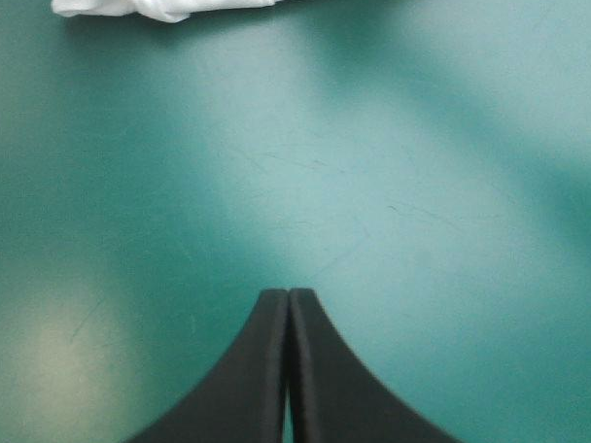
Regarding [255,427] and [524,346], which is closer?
[255,427]

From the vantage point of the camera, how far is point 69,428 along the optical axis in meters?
0.297

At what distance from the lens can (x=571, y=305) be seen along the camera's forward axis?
1.050ft

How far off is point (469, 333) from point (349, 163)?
13.3 cm

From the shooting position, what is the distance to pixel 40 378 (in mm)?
301

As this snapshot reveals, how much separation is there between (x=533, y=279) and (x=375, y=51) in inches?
7.25

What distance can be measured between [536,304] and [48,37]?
36.3 cm

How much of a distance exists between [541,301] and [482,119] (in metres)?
0.125

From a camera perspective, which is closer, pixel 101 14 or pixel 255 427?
pixel 255 427

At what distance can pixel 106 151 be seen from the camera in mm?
310

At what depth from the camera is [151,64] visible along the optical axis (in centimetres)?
31.5

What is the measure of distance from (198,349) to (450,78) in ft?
0.807

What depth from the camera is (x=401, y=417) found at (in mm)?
68

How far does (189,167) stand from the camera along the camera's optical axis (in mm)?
313

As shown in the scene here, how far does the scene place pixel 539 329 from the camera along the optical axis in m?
0.317

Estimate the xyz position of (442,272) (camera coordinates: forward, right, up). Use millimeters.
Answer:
(320, 96, -33)

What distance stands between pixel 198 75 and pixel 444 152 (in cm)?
17.4

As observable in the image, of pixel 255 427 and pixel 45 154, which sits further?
pixel 45 154

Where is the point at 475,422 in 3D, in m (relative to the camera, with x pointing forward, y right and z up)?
(0.307, 0.110, -0.123)

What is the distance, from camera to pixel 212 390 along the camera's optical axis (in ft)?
0.247

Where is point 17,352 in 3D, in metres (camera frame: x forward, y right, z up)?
(0.301, -0.171, -0.081)
